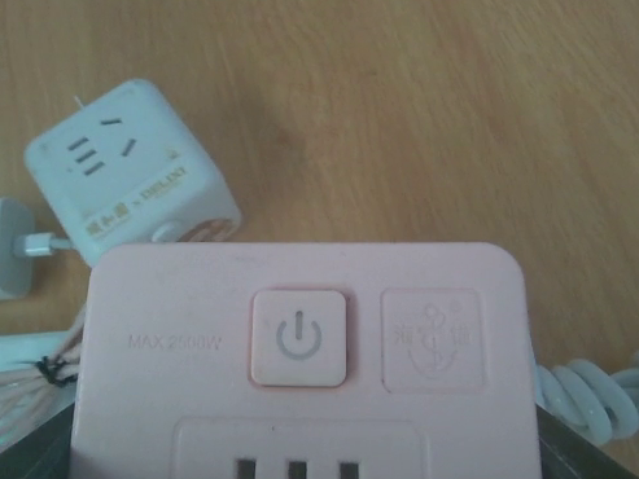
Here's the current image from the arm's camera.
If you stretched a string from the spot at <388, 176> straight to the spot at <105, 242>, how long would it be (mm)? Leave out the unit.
127
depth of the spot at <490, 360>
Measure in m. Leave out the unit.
0.067
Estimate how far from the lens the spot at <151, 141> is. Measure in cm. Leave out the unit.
18.1
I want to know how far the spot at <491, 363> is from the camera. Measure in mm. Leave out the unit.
67
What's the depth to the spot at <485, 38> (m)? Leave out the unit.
0.259
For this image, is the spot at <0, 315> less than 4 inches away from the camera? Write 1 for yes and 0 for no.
0
